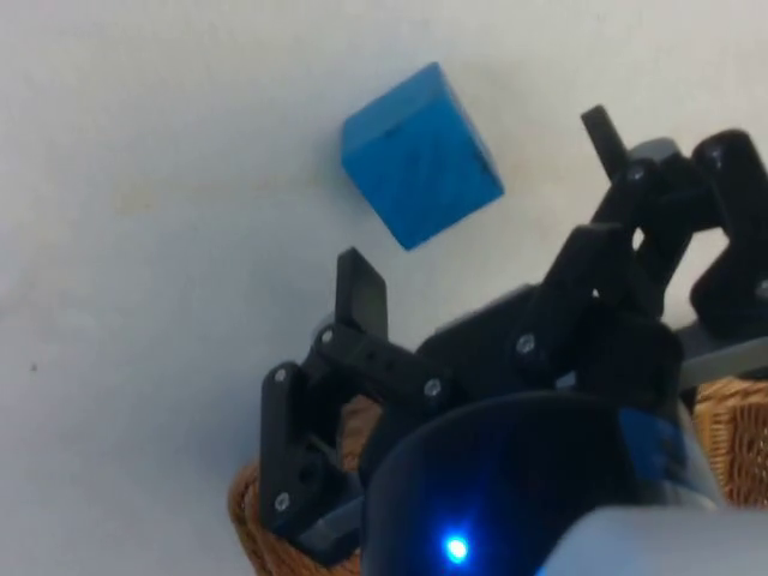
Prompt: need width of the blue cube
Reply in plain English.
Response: About 5.0 centimeters across.

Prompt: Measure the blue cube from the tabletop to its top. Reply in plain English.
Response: Its top is 5.2 centimeters up.

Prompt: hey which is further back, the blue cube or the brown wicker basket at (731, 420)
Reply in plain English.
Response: The brown wicker basket is further away.

